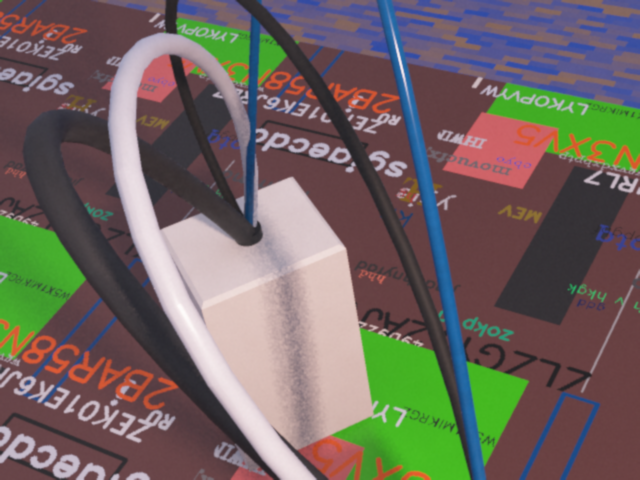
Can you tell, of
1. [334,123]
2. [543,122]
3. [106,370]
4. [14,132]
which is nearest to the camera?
[334,123]

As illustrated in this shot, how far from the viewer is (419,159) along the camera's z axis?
294mm

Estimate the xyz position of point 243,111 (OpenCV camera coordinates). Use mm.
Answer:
(-30, -50, 458)

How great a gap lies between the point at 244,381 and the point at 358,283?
14.4cm

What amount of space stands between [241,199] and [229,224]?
45 mm

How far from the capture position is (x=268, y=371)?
20.95 inches

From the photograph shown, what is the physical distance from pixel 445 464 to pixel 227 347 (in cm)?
12.7

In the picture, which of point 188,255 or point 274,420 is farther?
point 274,420

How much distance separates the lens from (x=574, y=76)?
2165mm

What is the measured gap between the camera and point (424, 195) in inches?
11.70

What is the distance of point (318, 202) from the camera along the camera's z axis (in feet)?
2.332

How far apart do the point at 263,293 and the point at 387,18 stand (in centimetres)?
23.1

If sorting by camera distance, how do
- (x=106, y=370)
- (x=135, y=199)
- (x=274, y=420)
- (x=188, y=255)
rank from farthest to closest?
(x=106, y=370) → (x=274, y=420) → (x=188, y=255) → (x=135, y=199)

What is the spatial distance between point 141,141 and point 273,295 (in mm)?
115

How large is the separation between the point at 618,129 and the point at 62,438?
1.243ft

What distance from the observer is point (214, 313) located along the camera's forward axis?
49.6cm

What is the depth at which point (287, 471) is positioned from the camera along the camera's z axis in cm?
26.3

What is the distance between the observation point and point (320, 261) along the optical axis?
50.5 cm

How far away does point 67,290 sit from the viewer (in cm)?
68.4

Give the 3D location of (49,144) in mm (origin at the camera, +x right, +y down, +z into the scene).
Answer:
(-73, -26, 316)

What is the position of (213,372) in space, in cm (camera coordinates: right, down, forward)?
(-2.3, 2.8, 24.9)

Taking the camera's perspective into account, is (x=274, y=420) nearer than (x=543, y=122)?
Yes

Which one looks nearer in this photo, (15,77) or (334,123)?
(334,123)
